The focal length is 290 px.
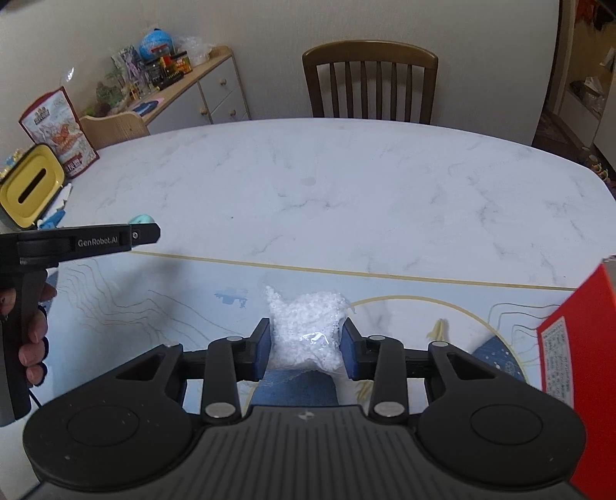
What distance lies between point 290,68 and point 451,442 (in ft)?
3.858

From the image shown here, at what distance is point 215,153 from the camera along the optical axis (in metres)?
0.439

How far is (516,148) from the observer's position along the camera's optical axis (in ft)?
1.184

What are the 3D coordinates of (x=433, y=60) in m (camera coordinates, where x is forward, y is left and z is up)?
(0.686, -0.406, 0.620)

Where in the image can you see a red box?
[577,346]

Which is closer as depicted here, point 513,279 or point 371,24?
point 513,279

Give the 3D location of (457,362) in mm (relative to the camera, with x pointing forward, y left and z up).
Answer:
(78, -48, -33)

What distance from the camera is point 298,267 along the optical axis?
0.284 m

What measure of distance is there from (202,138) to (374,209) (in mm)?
359

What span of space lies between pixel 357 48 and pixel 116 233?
0.932 metres

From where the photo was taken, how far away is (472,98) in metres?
0.867

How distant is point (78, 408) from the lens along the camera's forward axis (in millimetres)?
44

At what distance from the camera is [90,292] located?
30.4 cm

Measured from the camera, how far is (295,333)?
13.9 cm

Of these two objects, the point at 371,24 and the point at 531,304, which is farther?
the point at 371,24

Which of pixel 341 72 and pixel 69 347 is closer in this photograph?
pixel 69 347

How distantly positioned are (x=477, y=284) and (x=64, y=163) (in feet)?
2.687

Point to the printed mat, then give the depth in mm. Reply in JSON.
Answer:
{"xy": [154, 292], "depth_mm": 290}

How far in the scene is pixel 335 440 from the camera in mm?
48
